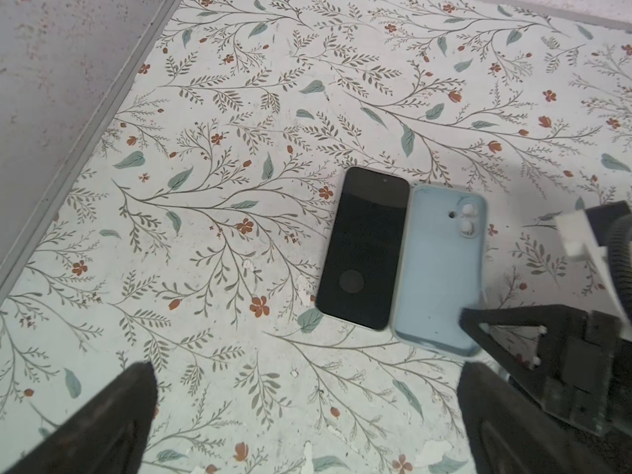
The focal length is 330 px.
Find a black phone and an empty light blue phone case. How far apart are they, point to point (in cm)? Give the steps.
Black phone: pixel (363, 248), depth ≈ 31.9 cm
Empty light blue phone case: pixel (439, 268), depth ≈ 31.2 cm
Offset in the image plane ≈ 7.4 cm
Depth offset = 31.9 - 31.2 = 0.7 cm
Straight-line distance = √(offset in the image plane² + depth offset²) = √(7.4² + 0.7²) = 7.4 cm
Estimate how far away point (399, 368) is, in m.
0.281
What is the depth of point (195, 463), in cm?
25.6
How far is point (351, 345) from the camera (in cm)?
28.8
